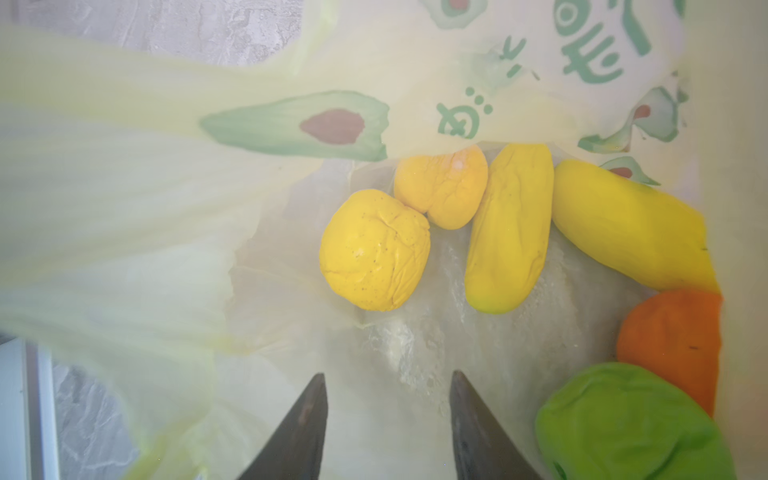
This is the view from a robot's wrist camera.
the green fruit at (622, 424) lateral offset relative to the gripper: 12 cm right
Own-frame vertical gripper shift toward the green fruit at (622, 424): down
